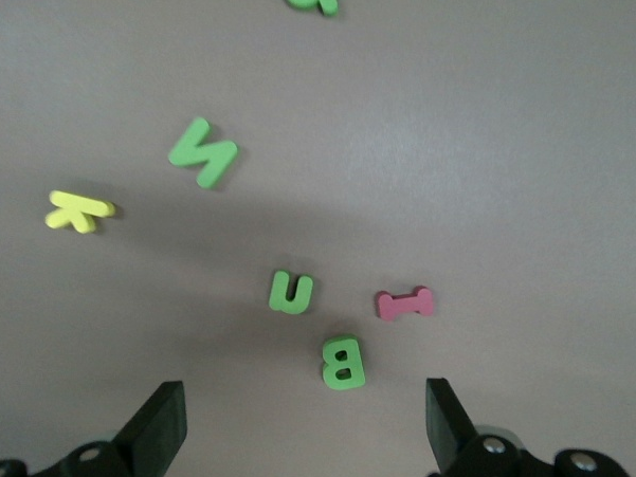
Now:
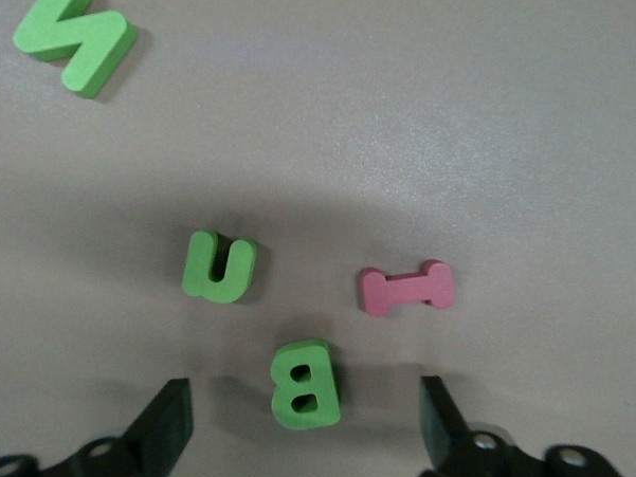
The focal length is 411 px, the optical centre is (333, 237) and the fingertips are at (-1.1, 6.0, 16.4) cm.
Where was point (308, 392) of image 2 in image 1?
[345, 367]
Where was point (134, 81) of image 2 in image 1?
[238, 178]
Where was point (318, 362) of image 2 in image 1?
[351, 349]
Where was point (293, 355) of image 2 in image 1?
[336, 345]
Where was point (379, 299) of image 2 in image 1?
[388, 310]
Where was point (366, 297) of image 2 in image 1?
[380, 309]
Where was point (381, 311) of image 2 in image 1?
[389, 317]
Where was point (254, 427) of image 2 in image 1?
[312, 388]
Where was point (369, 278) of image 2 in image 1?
[382, 298]
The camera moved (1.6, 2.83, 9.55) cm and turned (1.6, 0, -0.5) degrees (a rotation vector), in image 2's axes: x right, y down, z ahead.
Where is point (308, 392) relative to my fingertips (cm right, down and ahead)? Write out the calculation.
Same point in image 1: (345, 367)
Lens distortion: small
With the camera's turn undone = (345, 367) rotated by (-1.6, 0, 0.5) degrees = (344, 380)
Parallax in x = 344 - 308 = 36 px
Pixels from centre = 344 - 333 = 11 px
Depth = (focal length * move right - pixels from centre * move ahead) / parallax = (411 * 1.6 - 11 * 9.55) / 36 = (657.6 - 105.05) / 36 = 552.55 / 36 = 15.3 cm
Right of the camera = (x - centre x) * depth / focal length = (308 - 333) * 15.3 / 411 = -0.9 cm
Down from the camera = (y - centre y) * depth / focal length = (392 - 237) * 15.3 / 411 = 5.8 cm
From the fingertips = (right, down, depth) - fingertips = (-0.9, 5.8, 15.3) - (-1.1, 6.0, 16.4) = (0.2, -0.2, -1.1) cm
Is that point where the fingertips would close? yes
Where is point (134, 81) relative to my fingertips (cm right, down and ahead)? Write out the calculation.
Same point in image 1: (238, 178)
Lens distortion: small
With the camera's turn undone = (238, 178) rotated by (-1.6, 0, 0.5) degrees = (239, 189)
Parallax in y = 189 - 81 = 108 px
Pixels from centre = 189 - 237 = -48 px
Depth = (focal length * move down - pixels from centre * move ahead) / parallax = (411 * 2.83 - (-48) * 9.55) / 108 = (1163.13 - (-458.4)) / 108 = 1621.53 / 108 = 15.0 cm
Right of the camera = (x - centre x) * depth / focal length = (134 - 333) * 15.0 / 411 = -7.3 cm
Down from the camera = (y - centre y) * depth / focal length = (81 - 237) * 15.0 / 411 = -5.7 cm
From the fingertips = (right, down, depth) - fingertips = (-7.3, -5.7, 15.0) - (-1.1, 6.0, 16.4) = (-6.2, -11.7, -1.4) cm
Is that point where the fingertips would close? no
